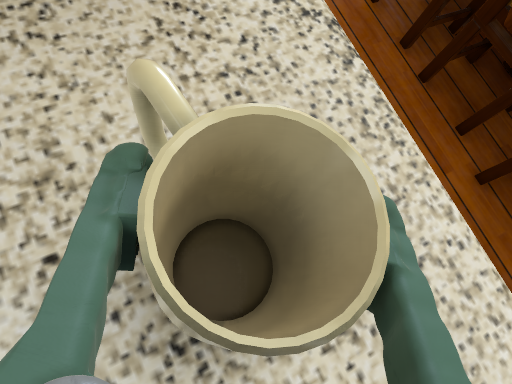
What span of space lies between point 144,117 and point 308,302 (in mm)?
110

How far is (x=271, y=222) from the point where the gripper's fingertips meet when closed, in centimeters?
7.1

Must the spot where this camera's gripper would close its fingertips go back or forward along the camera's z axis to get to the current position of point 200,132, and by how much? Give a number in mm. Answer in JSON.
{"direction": "back", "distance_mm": 33}

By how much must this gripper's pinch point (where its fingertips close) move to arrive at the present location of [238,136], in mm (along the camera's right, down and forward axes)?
(-6, -24, -14)

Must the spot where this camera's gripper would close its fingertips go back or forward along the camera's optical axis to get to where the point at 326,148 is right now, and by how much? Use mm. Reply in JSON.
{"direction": "back", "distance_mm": 21}

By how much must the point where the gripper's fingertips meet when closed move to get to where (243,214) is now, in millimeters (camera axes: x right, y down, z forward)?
(-7, 10, 80)

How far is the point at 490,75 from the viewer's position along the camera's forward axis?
201.2 cm

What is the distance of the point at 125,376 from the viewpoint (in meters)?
0.19

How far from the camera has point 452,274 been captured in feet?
0.82

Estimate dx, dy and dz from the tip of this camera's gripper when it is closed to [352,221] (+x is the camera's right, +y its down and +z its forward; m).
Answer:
(0.035, 0.006, -0.015)

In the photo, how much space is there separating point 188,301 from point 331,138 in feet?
0.46

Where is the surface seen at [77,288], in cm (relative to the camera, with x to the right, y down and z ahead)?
(-3.7, 2.0, 7.1)

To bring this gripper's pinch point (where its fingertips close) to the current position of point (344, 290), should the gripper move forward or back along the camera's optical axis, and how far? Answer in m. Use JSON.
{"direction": "back", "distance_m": 0.027}

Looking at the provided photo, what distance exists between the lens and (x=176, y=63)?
26.4 centimetres

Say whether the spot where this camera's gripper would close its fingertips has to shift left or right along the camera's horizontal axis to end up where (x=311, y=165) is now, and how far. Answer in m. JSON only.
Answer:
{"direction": "right", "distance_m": 0.022}

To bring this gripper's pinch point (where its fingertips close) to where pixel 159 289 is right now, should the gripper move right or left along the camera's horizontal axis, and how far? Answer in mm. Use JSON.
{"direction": "left", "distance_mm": 24}

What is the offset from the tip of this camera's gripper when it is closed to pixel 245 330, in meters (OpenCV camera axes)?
(-0.005, 0.067, 0.038)

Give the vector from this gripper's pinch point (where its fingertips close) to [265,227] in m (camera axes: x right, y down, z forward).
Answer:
(0.006, 0.018, 0.078)

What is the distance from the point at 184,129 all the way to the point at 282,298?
12.2cm

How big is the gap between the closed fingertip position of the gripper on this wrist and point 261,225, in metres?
0.08
